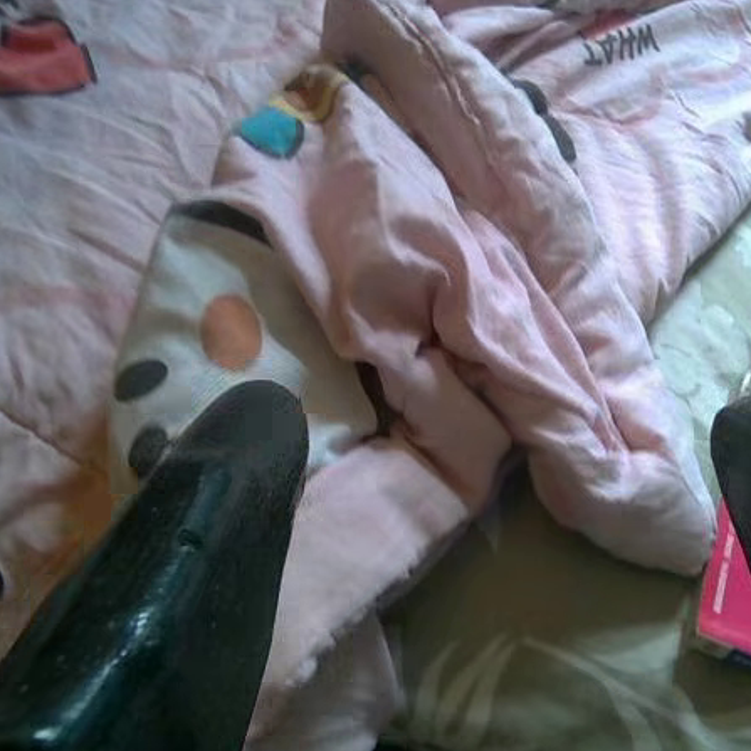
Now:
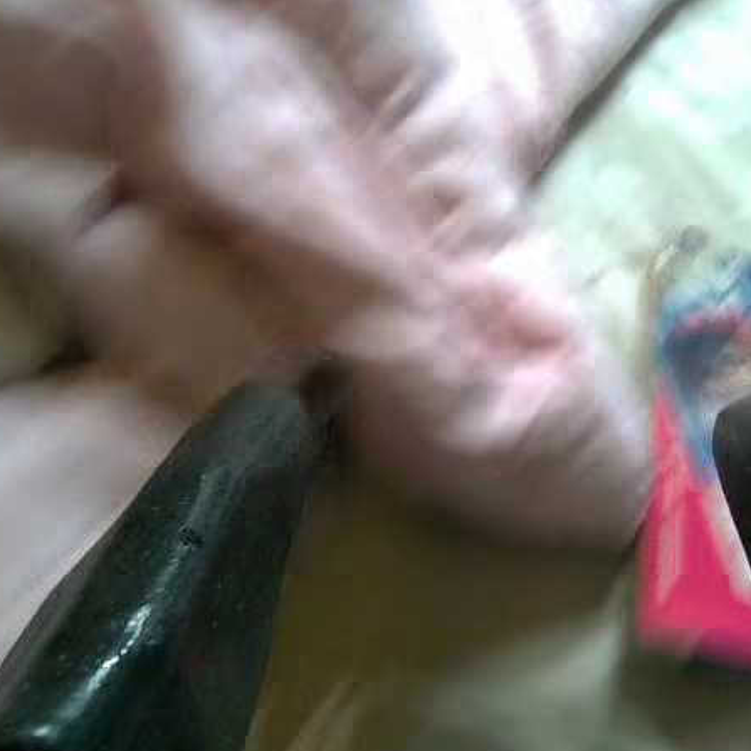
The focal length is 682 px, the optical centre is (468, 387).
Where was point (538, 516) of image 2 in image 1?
[634, 549]
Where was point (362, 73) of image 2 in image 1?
[549, 259]
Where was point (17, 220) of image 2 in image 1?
[381, 359]
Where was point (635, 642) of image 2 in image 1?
[691, 641]
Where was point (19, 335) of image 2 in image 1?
[364, 412]
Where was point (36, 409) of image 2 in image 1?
[374, 453]
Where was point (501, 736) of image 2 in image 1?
[596, 687]
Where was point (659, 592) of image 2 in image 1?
[710, 611]
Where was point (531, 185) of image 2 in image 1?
[652, 319]
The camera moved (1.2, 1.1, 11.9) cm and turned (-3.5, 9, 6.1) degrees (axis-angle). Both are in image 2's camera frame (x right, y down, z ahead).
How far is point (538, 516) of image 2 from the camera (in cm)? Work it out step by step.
In image 1: (634, 549)
Lens distortion: small
With the camera's turn undone = (634, 549) rotated by (3.5, -9, -6.1) degrees = (536, 490)
Parallax in y = 490 - 516 = -26 px
Pixels from centre = 490 - 387 = 103 px
Depth = (focal length · move down - pixels from centre · move ahead) / parallax = (682 · 1.1 - 103 · 11.9) / (-26) = (750.2 - 1225.7) / (-26) = -475.5 / (-26) = 18.3 cm
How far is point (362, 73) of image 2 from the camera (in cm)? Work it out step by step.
In image 1: (549, 259)
Lens distortion: small
With the camera's turn undone = (549, 259) rotated by (3.5, -9, -6.1) degrees = (426, 214)
Parallax in y = 214 - 73 = 141 px
Pixels from centre = 214 - 387 = -173 px
Depth = (focal length · move down - pixels from centre · move ahead) / parallax = (682 · 1.1 - (-173) · 11.9) / 141 = (750.2 - (-2058.7)) / 141 = 2808.9 / 141 = 19.9 cm
